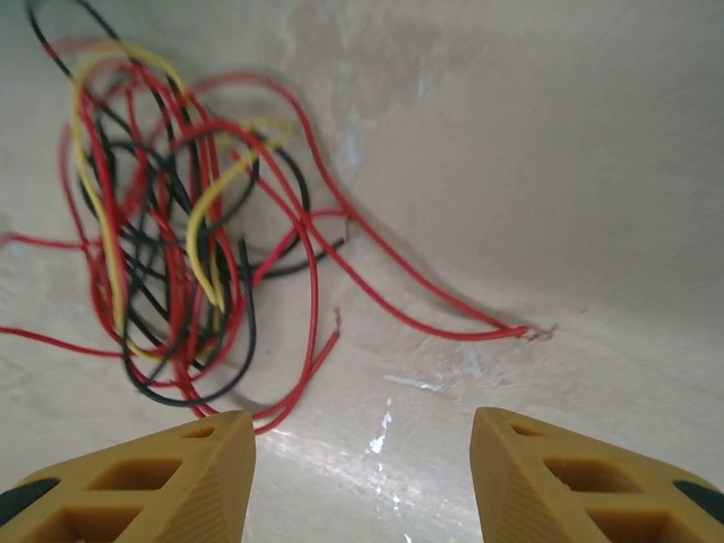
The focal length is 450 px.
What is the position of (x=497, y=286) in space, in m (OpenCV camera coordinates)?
(0.057, 0.007, 0.186)

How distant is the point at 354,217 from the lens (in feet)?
0.667

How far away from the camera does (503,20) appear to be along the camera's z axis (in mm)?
188

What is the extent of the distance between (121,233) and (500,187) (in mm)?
172

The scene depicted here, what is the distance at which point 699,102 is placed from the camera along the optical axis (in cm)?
16.5

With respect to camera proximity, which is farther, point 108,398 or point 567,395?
point 108,398

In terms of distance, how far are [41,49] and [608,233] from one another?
33.1 cm

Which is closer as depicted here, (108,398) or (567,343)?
(567,343)

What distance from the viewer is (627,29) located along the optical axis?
173 millimetres

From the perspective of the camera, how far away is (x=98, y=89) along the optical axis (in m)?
0.256

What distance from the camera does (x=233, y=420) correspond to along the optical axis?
8.5 centimetres

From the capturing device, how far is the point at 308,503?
20.9 cm

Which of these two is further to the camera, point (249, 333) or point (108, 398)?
point (108, 398)

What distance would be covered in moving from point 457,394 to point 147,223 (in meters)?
0.175

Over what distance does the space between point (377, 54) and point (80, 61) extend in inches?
7.22

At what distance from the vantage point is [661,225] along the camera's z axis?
16.8 centimetres

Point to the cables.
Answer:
[171, 226]

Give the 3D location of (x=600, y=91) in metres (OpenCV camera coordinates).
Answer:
(0.096, -0.071, 0.176)
